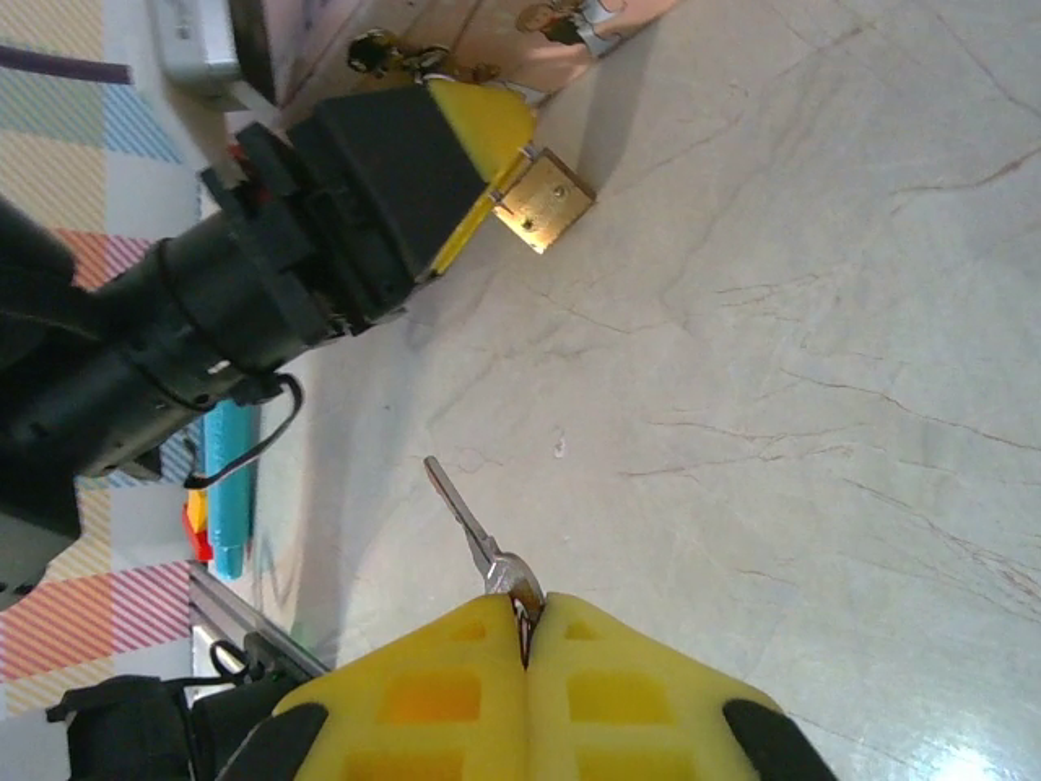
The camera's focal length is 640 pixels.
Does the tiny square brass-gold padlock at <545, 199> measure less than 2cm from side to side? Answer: no
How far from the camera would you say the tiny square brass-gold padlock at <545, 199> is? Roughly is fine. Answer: 23cm or so.
